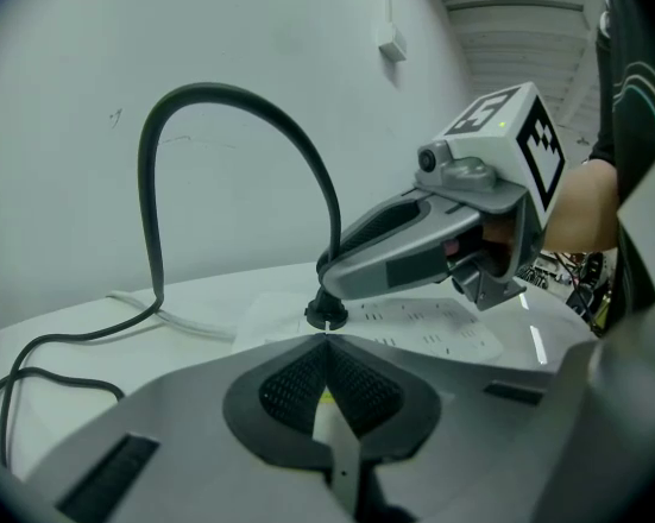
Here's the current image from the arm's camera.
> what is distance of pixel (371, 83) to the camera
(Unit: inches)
12.5 inches
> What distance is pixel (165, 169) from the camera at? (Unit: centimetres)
16.1 centimetres
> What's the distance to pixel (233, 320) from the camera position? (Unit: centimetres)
17.4 centimetres
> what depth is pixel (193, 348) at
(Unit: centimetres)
13.1 centimetres
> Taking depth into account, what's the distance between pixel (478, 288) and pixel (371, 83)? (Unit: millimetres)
503 millimetres
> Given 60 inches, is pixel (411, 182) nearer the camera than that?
Yes
